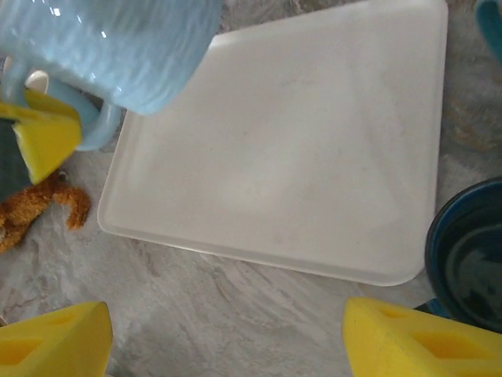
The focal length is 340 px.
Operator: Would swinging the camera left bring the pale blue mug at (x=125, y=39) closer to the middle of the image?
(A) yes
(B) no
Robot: A
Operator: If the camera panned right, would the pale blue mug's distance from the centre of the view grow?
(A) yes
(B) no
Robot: A
